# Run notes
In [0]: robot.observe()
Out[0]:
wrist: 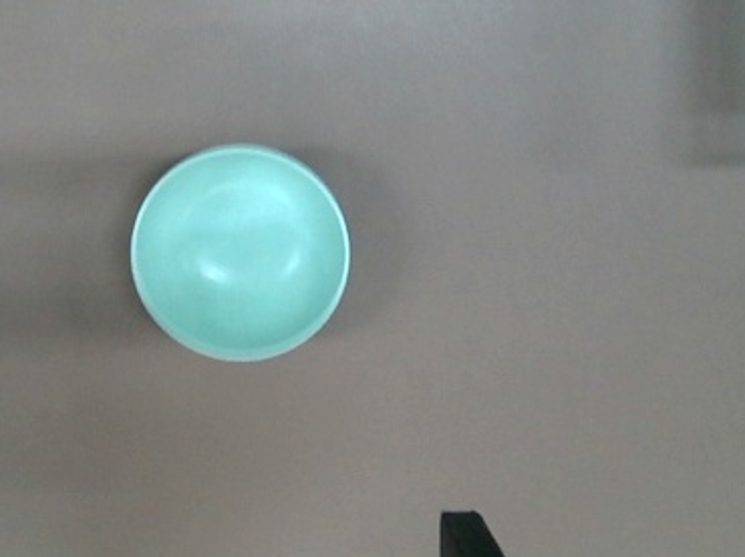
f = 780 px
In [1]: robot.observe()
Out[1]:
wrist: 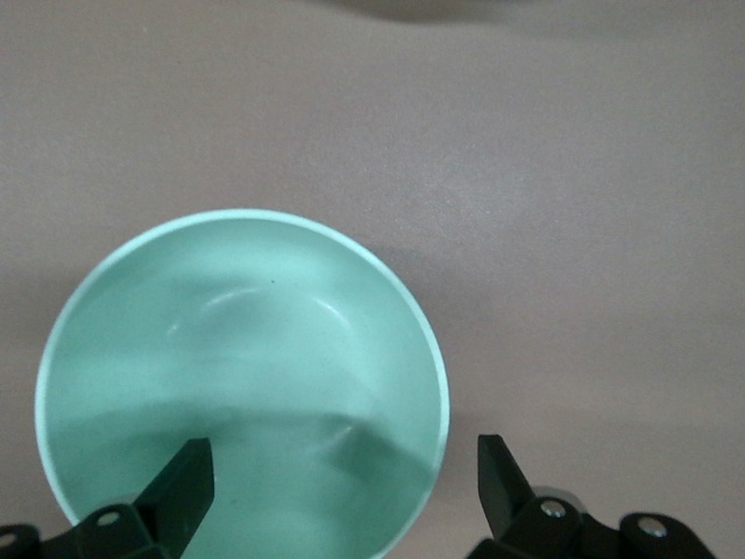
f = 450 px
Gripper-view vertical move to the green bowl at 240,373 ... up
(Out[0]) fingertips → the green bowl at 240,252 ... 36 centimeters
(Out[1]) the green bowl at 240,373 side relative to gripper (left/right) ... left
